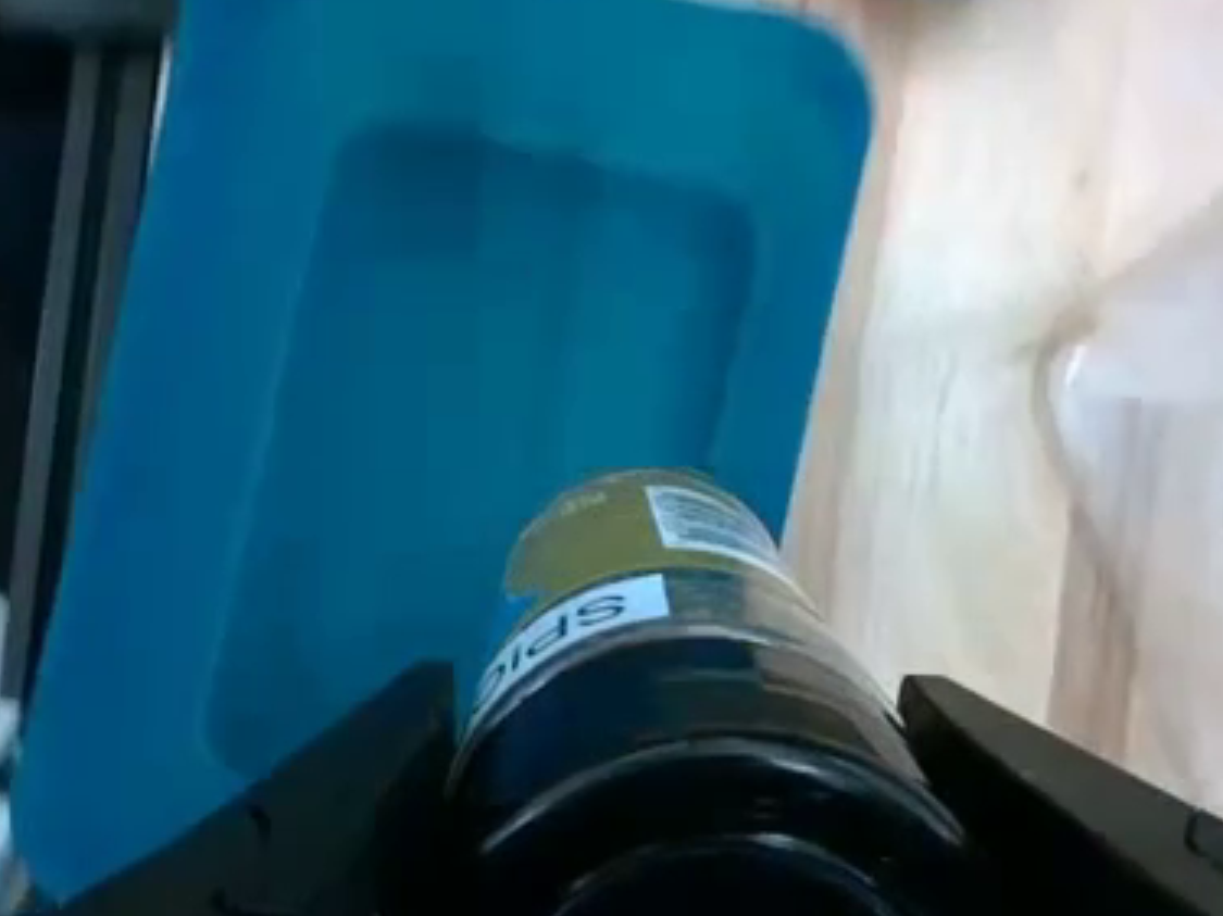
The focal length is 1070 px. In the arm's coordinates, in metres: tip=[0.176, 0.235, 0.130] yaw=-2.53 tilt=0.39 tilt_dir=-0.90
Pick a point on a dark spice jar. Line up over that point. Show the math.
Dark spice jar: pixel (650, 627)
Going straight down, the gripper lands at: (687, 714)
Gap right in the image ~ -0.005 m
Gap up in the image ~ 0.011 m
Image right, in the arm's axes = (cos(yaw), sin(yaw)) = (cos(-2.53), sin(-2.53)) = (-0.819, -0.574)
Image up, in the arm's axes = (-sin(yaw), cos(yaw)) = (0.574, -0.819)
Move = gap right * image right + gap up * image up = -0.005 * (-0.819, -0.574) + 0.011 * (0.574, -0.819) = (0.010, -0.006) m
New position = tip + move = (0.176, 0.235) + (0.010, -0.006) = (0.186, 0.229) m
Distance to move = sqrt(0.010**2 + (-0.006)**2) = 0.012 m
Lined up before the move (within 0.02 m)? 0.012 < 0.02, so yes
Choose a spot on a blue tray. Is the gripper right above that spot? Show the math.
Blue tray: pixel (422, 334)
Going straight down, the gripper lands at: (687, 714)
Gap right in the image ~ -0.054 m
Gap up in the image ~ 0.072 m
Image right, in the arm's axes = (cos(yaw), sin(yaw)) = (cos(-2.53), sin(-2.53)) = (-0.819, -0.574)
Image up, in the arm's axes = (-sin(yaw), cos(yaw)) = (0.574, -0.819)
Move = gap right * image right + gap up * image up = -0.054 * (-0.819, -0.574) + 0.072 * (0.574, -0.819) = (0.086, -0.028) m
New position = tip + move = (0.176, 0.235) + (0.086, -0.028) = (0.262, 0.207) m
Distance to move = sqrt(0.086**2 + (-0.028)**2) = 0.090 m
Lined up (within 0.02 m)? 0.090 >= 0.02, so no
